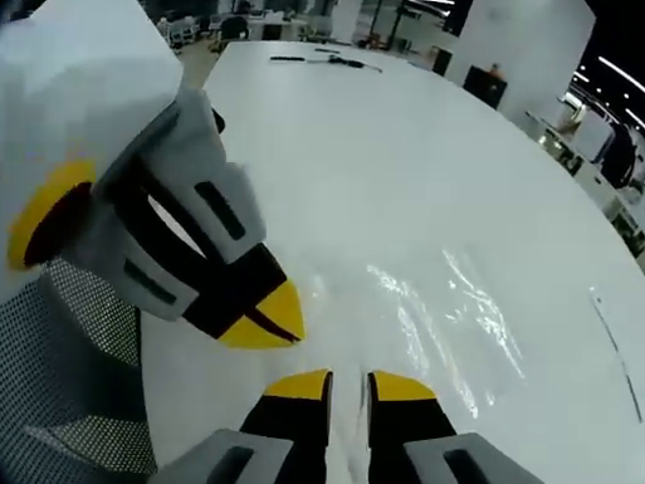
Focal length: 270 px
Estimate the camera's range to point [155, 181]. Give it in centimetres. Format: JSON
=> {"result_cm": 7.8}
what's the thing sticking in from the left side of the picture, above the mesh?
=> a robot gripper
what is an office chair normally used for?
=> sitting at a desk
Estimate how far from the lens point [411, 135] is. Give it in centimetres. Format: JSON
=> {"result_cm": 46.3}
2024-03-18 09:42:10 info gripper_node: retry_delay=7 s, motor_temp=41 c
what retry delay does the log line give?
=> the log line gives a retry delay of 7 s.
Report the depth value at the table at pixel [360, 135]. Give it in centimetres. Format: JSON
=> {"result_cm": 41.9}
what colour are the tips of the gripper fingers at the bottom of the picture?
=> the tips of the gripper fingers are yellow.
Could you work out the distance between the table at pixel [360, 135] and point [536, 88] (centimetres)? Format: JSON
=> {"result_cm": 230.9}
